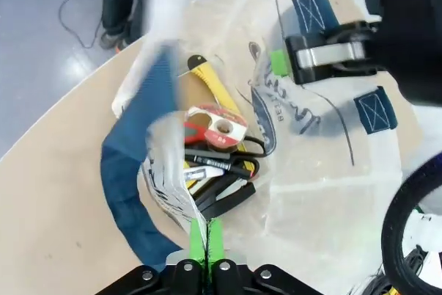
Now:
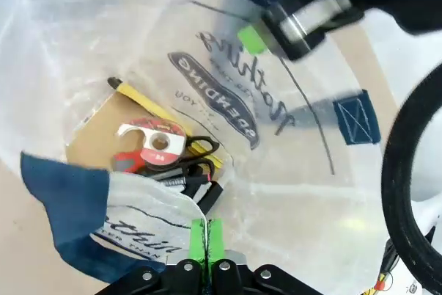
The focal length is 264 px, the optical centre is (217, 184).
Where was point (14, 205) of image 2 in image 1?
[50, 241]
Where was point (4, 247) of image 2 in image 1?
[42, 279]
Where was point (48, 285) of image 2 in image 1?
out of view
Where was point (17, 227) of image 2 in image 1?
[54, 261]
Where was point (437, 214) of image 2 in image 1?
out of view
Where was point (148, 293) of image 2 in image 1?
on the gripper
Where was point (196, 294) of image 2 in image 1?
on the gripper
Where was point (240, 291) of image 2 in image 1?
on the gripper
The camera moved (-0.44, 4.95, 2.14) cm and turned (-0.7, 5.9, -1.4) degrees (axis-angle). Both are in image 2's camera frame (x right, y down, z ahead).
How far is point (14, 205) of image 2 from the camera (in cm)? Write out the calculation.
Same point in image 1: (50, 241)
Lens distortion: too large to triangulate
Depth ≈ 30.9 cm
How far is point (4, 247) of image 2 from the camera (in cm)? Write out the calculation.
Same point in image 1: (42, 279)
Lens distortion: too large to triangulate
Depth ≈ 30.2 cm
